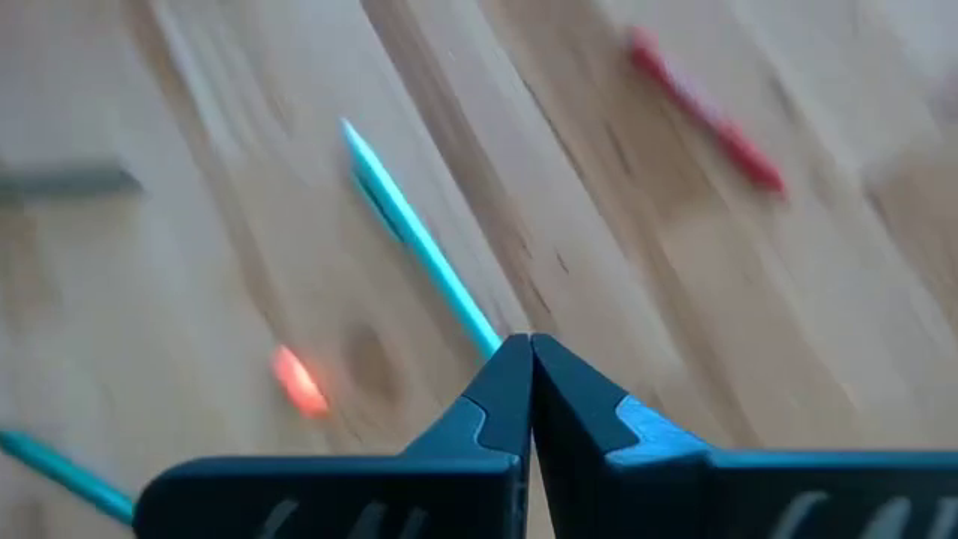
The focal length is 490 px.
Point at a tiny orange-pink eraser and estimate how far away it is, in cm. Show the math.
Pixel: (300, 379)
Opposite edges: (277, 348), (318, 414)
Size in the image = √((318 - 277)² + (414 - 348)²) = 78 px
Physical size ≈ 3.1 cm
Distance = focal length × physical size / size in the image = 490 × 3.1 / 78 = 19.5 cm
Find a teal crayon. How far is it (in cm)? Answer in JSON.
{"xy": [422, 250], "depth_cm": 19.0}
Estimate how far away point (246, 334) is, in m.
0.197
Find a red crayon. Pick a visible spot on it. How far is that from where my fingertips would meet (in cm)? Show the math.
Where the fingertips would meet: at (535, 353), depth ≈ 10.9 cm
Red crayon: at (704, 111), depth ≈ 18.6 cm
Ahead = object depth - fingertip depth = 18.6 - 10.9 = 7.7 cm
Right of the fingertips ≈ 7.3 cm
Down from the fingertips ≈ -8.0 cm
Total distance = √(ahead² + right² + down²) = √(7.7² + 7.3² + (-8.0)²) = 13.3 cm
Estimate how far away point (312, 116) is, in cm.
20.5
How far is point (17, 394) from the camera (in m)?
0.206
